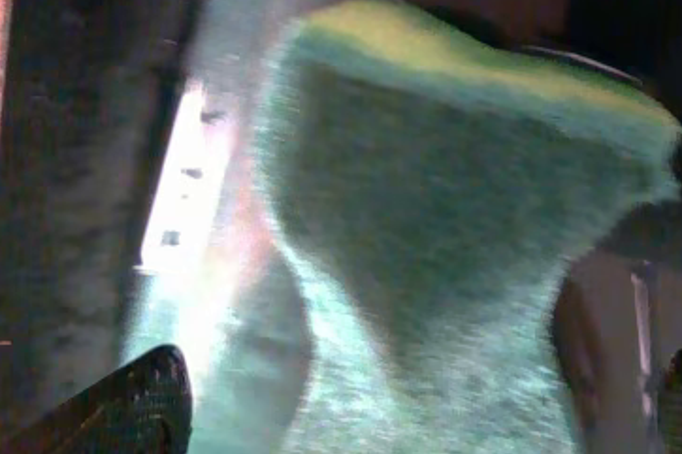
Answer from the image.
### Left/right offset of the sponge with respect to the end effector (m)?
Lining my fingers up with the sponge takes a sideways move of 0.005 metres to the right.

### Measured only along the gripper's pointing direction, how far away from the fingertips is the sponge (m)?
Counting only the direction the gripper points, the sponge is ahead of the jaw tips by 0.008 metres.

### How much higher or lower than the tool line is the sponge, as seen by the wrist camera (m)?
To bring the jaws onto the sponge vertically in the wrist view, the gripper should travel 0.035 metres up.

